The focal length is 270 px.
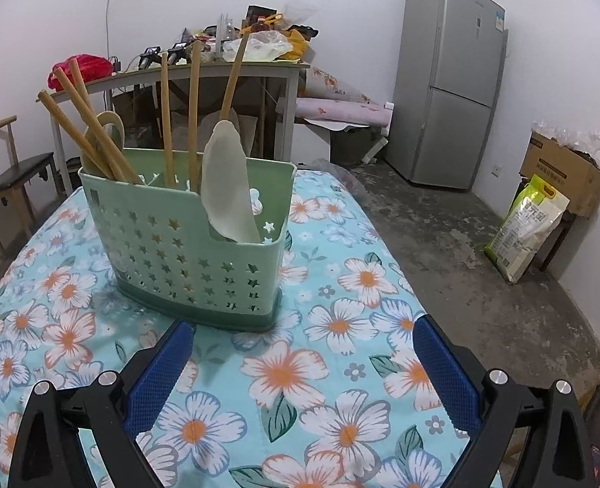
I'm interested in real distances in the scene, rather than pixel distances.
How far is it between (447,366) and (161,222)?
0.605ft

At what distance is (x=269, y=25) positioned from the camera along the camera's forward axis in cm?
107.4

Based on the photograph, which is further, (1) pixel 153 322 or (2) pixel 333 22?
(2) pixel 333 22

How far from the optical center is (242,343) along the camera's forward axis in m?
0.22

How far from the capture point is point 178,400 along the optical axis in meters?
0.17

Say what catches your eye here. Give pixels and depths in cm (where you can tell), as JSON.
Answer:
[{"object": "pale green star-punched utensil holder", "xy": [188, 240], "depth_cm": 18.1}, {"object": "flowered tablecloth", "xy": [304, 378], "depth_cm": 20.2}, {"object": "cardboard box", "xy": [565, 170]}, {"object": "grey fridge", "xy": [450, 85], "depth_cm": 141.2}, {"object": "cream spoon", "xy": [226, 183], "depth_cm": 16.2}, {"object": "yellow sack", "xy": [526, 227], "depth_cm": 98.1}]

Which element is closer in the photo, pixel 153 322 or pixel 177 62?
pixel 153 322

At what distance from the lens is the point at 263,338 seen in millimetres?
230

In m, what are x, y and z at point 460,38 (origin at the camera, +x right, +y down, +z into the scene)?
(1.064, -1.365, 1.193)

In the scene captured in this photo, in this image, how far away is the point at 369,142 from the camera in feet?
6.54

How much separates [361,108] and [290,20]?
83.2cm

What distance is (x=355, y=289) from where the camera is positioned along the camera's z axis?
0.929ft

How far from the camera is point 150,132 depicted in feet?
4.03

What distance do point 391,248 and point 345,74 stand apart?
1510 mm

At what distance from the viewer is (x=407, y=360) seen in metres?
0.22

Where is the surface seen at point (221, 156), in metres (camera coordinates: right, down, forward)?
(-0.046, -0.052, 0.151)

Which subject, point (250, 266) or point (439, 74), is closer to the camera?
point (250, 266)

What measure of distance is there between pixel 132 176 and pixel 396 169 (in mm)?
2144
